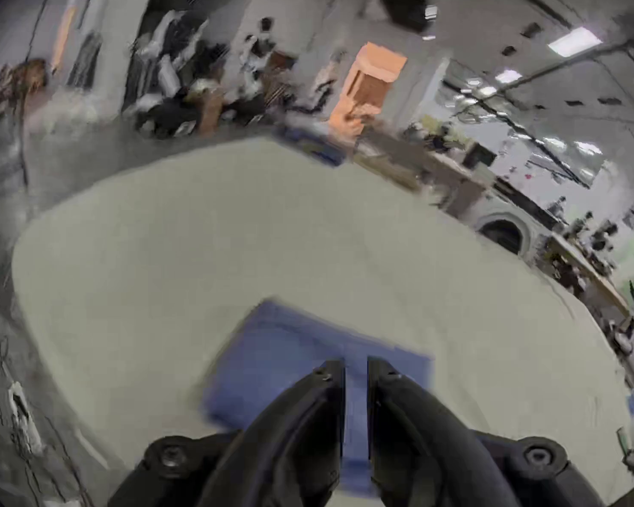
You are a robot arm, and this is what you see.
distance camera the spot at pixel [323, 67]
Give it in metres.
4.513 m.
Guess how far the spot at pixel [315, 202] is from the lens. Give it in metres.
0.548 m.
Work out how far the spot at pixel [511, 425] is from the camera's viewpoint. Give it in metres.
0.226 m.
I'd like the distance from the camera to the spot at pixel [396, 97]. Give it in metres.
4.876 m.
